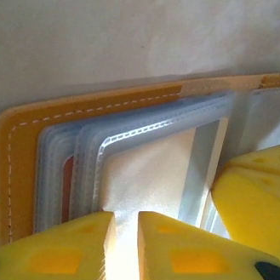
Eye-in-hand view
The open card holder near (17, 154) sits 1.5 inches from the gripper's fingertips.
